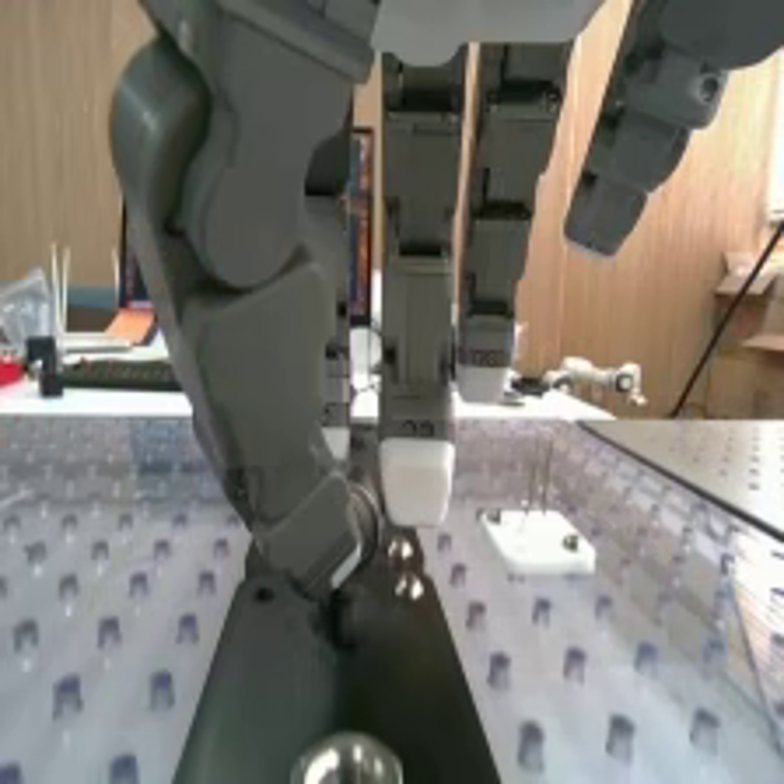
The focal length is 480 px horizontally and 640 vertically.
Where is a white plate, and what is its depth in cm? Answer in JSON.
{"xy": [540, 540], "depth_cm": 20.1}
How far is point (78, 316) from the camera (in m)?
2.170
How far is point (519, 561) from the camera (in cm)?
18.8
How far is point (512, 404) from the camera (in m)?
0.836
